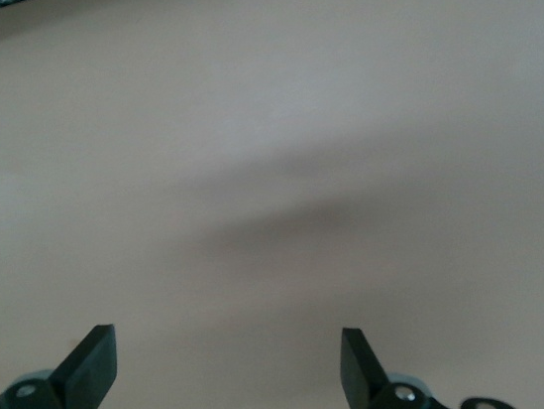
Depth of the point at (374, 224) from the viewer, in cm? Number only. 49.6
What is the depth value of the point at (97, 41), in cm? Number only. 46.4
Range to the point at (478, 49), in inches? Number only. 18.0
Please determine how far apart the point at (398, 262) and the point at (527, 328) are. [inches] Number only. 7.5
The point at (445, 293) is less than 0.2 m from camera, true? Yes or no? No
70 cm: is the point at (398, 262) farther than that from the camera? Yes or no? No
